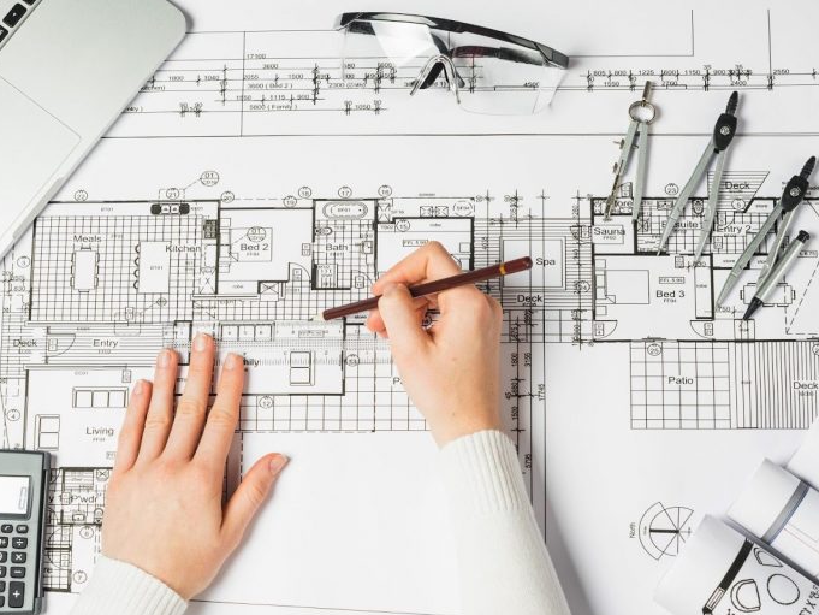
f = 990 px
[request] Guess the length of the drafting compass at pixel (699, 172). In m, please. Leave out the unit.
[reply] 0.111
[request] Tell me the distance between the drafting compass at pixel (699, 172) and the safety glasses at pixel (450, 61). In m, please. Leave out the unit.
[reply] 0.173
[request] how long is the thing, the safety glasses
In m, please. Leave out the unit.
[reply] 0.140
